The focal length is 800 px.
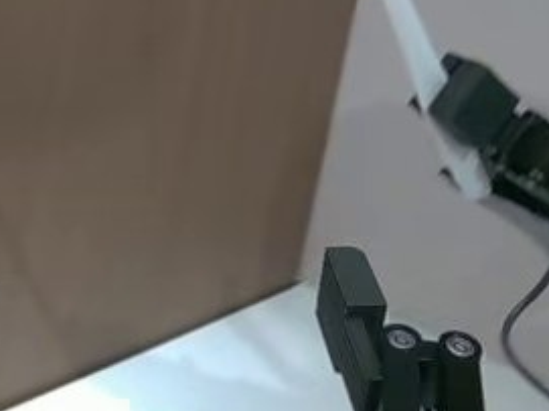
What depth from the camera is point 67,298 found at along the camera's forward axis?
573 millimetres

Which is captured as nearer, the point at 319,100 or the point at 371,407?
the point at 371,407

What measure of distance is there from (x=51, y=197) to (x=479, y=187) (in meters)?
0.336

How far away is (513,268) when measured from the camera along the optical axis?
824 millimetres

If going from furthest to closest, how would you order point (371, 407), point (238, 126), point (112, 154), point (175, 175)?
1. point (238, 126)
2. point (175, 175)
3. point (112, 154)
4. point (371, 407)

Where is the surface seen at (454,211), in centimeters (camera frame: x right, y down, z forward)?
(17.4, 0.3, 83.9)

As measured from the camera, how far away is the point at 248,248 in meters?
0.809

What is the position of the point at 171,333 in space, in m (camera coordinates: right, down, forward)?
(-0.094, 0.113, 0.726)

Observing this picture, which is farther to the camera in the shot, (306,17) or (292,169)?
(292,169)

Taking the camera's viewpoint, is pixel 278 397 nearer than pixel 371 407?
No

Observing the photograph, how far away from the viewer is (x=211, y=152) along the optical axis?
0.683 metres

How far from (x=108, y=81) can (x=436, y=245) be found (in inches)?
17.28

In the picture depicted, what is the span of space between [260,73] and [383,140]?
194 mm

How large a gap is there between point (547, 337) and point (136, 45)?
1.650 feet

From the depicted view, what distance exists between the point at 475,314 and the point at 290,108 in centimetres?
27.6

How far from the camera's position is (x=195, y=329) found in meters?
0.768

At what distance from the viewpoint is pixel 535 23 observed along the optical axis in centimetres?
76.6

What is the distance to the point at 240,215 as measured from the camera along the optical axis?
0.768m

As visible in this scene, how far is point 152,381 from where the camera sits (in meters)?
0.640

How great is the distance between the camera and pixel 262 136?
756mm

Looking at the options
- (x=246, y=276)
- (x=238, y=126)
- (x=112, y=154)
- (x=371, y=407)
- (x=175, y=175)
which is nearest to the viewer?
(x=371, y=407)

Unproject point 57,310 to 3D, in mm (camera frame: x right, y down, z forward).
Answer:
(-155, 76, 568)

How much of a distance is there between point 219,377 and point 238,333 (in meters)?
0.099
